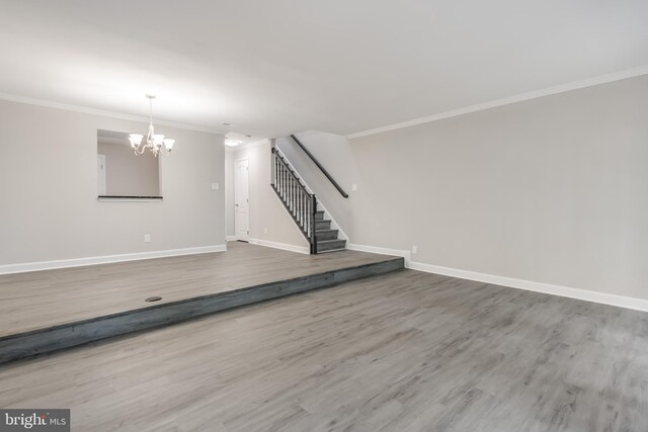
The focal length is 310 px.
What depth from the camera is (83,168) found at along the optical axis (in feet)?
15.7

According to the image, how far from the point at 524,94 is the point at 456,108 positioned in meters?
0.90

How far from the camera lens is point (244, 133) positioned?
21.2 ft

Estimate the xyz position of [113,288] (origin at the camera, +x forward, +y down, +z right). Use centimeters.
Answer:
(352, 84, -242)

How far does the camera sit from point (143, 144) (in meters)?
6.28

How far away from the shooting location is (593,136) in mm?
3652

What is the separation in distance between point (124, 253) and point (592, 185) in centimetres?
685

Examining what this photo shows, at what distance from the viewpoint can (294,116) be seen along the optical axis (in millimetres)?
5129

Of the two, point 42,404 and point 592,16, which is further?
point 592,16

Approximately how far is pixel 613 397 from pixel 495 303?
177 cm

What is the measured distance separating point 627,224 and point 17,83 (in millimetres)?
7356

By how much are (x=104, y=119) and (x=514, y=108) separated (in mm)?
6236

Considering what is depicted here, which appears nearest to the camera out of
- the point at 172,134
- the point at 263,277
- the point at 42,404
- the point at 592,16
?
the point at 42,404

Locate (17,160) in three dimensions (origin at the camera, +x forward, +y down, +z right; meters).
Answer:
(4.27, -0.78, -4.27)

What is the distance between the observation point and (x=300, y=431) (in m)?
1.60

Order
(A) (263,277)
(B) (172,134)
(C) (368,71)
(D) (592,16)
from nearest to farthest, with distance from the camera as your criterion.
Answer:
1. (D) (592,16)
2. (C) (368,71)
3. (A) (263,277)
4. (B) (172,134)

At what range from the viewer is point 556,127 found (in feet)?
12.8

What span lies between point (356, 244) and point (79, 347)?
4790 millimetres

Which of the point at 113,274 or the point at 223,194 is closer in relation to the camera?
the point at 113,274

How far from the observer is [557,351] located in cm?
249

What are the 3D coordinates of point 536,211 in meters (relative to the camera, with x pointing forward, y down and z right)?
(4.09, -0.05, 2.83)

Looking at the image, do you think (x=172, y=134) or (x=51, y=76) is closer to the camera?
(x=51, y=76)

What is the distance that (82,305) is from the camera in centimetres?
296
